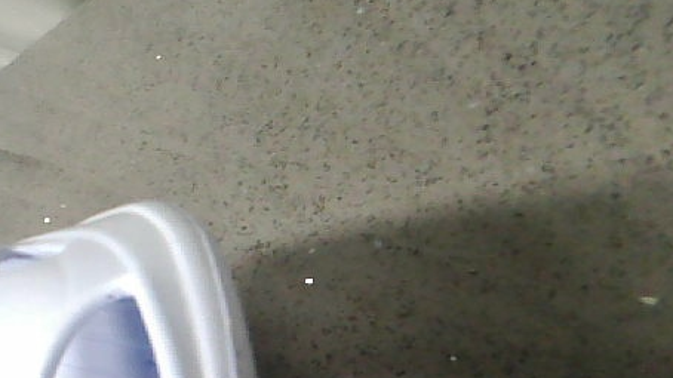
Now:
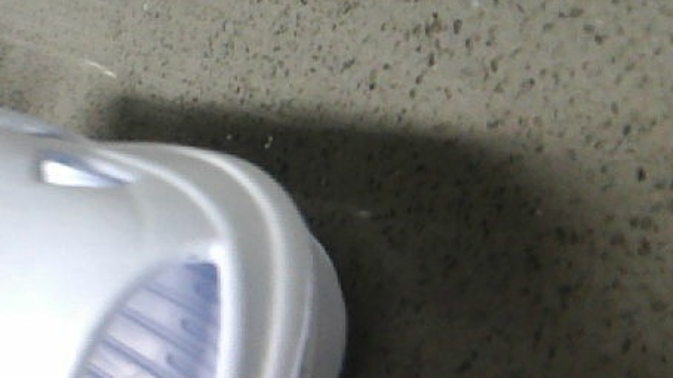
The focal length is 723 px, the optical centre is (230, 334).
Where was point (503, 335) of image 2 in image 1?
out of view
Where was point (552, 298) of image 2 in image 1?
[322, 359]
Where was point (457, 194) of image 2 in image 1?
[278, 322]
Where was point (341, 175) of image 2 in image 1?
hidden
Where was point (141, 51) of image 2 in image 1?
hidden
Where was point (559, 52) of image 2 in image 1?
[311, 250]
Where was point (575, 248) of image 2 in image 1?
[328, 334]
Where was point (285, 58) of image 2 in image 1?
hidden
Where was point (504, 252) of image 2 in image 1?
[301, 344]
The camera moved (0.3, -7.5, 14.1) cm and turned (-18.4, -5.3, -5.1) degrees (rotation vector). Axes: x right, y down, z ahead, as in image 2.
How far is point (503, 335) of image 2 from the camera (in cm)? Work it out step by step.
Same point in image 1: out of view, so can't triangulate
Estimated depth ~ 16.3 cm
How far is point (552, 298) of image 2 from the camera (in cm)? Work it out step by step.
Same point in image 1: (322, 359)
Lens distortion: small
Without the rotation = (322, 359) rotated by (18.4, 5.3, 5.1) degrees = (405, 131)
Disparity in y = 131 - 298 = -167 px
Pixels from centre = 131 - 334 = -203 px
Depth = (focal length * move down - pixels from centre * move ahead) / disparity = (723 * (-7.5) - (-203) * 14.1) / (-167) = (-5422.5 - (-2862.3)) / (-167) = -2560.2 / (-167) = 15.3 cm
